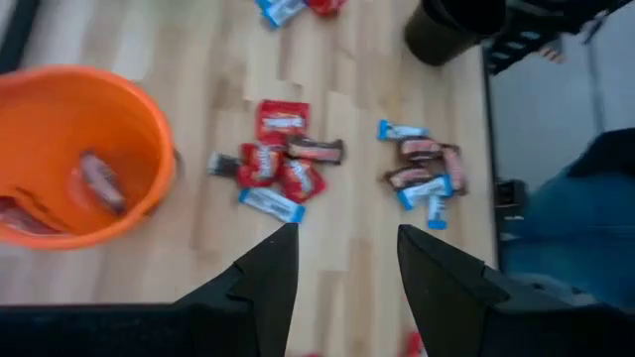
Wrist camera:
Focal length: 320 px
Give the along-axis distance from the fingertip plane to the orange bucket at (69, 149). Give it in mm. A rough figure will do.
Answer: approximately 255 millimetres
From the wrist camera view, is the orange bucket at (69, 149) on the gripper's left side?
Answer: yes
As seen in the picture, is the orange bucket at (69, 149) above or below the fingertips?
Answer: above
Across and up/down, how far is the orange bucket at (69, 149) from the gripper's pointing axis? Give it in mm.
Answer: left: 296 millimetres; down: 34 millimetres
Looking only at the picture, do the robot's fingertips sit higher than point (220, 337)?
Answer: yes
